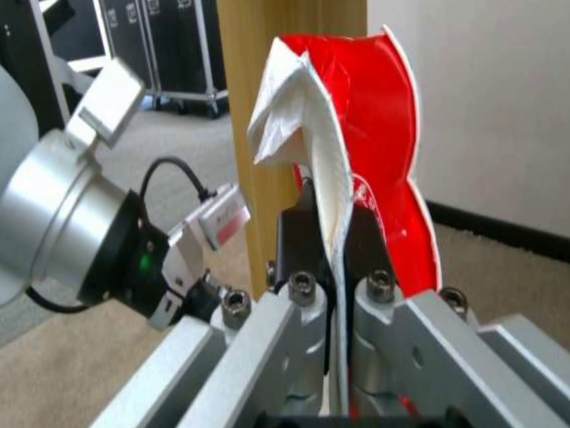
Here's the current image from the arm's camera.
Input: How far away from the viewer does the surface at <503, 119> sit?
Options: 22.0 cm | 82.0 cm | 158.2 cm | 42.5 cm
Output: 82.0 cm
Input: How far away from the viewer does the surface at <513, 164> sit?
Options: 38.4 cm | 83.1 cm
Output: 83.1 cm
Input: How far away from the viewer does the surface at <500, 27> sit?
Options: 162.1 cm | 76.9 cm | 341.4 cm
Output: 76.9 cm
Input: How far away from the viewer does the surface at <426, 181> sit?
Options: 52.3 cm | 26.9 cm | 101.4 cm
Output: 101.4 cm
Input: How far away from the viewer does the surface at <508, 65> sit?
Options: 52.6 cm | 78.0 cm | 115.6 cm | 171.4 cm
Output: 78.0 cm
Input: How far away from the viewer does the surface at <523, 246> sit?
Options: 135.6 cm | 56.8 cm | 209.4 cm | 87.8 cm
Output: 87.8 cm
